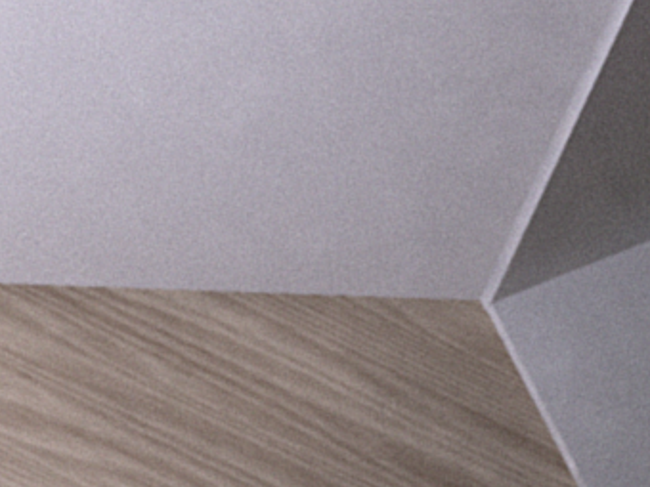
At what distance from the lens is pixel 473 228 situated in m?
0.637

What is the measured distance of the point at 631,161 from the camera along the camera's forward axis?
2.011ft

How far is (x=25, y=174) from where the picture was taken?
0.597m

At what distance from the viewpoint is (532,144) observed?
1.892 ft

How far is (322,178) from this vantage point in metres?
0.600

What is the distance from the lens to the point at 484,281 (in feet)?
2.238

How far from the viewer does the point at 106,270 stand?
67.3cm

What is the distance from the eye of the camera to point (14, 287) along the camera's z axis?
688mm

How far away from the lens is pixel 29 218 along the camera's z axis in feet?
2.066
